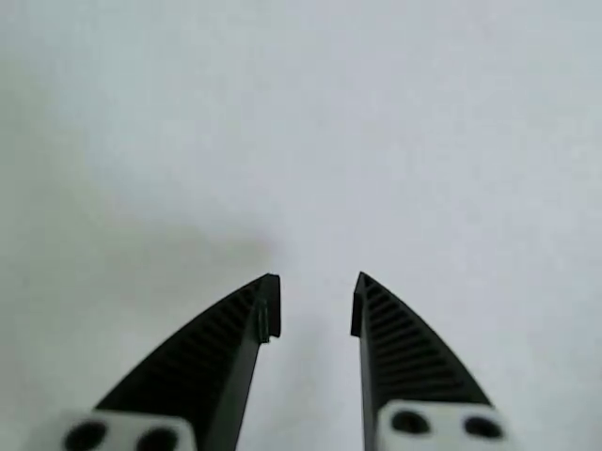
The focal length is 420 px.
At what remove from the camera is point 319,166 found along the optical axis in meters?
0.163

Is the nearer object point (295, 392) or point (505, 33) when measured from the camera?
point (505, 33)

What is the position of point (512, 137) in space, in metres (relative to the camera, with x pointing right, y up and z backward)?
(0.077, 0.032, -0.156)

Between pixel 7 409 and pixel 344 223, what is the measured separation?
173 millimetres

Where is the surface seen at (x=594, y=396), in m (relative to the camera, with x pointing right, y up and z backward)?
(0.118, -0.069, -0.170)

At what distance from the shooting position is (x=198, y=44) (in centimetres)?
15.9

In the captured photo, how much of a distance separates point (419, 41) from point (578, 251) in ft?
0.324

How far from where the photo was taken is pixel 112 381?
0.184 m

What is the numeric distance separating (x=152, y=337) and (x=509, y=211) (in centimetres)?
15.1

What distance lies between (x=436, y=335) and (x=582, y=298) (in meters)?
0.100

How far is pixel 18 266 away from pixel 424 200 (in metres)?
0.168

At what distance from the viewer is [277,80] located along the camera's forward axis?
0.521ft

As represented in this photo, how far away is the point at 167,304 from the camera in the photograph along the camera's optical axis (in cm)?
17.6

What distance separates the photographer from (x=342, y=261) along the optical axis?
16.8cm

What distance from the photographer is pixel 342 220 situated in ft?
0.542

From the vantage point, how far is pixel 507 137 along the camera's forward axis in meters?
0.156

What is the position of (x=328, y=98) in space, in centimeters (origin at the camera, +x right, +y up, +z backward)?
(1.0, 4.8, -15.8)

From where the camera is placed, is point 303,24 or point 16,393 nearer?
point 303,24

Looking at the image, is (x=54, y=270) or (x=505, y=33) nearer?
(x=505, y=33)

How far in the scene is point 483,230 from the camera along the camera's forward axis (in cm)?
16.2

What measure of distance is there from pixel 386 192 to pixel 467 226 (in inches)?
1.32
